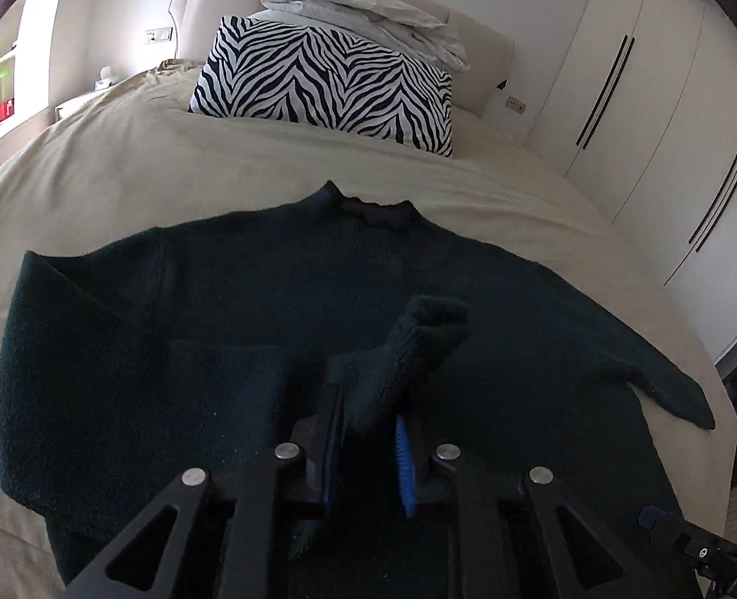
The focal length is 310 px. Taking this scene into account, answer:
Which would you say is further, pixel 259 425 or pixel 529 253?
pixel 529 253

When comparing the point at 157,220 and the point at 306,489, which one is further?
the point at 157,220

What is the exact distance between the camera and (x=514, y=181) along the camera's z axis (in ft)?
2.078

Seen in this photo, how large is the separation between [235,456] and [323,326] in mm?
97

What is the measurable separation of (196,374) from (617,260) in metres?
0.767

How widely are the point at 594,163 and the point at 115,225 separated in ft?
6.940

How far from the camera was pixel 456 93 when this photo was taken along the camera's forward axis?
4.627 ft

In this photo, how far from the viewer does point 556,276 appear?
0.342 m

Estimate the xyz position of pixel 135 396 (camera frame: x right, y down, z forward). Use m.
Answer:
(-0.124, 0.051, 0.124)

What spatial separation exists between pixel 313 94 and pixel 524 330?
22.19 inches

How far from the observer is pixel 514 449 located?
0.570 ft

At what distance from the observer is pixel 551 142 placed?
1.650 m

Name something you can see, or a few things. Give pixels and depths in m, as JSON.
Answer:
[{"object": "cream bedsheet", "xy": [212, 173], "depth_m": 0.296}, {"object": "zebra-print pillow", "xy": [324, 82], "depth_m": 0.507}]

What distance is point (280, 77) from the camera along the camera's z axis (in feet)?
1.572

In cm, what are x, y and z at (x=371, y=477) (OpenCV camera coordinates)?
(0.2, 8.8, 13.5)

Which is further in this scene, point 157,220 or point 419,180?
point 419,180

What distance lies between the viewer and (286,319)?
18.8cm

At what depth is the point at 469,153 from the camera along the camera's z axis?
0.687m
